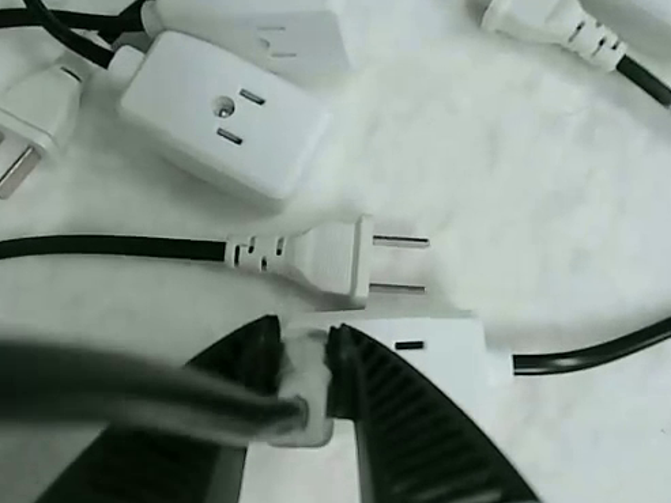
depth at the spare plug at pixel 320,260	16.1 centimeters
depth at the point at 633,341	16.3 centimeters
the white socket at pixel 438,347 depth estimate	15.5 centimeters
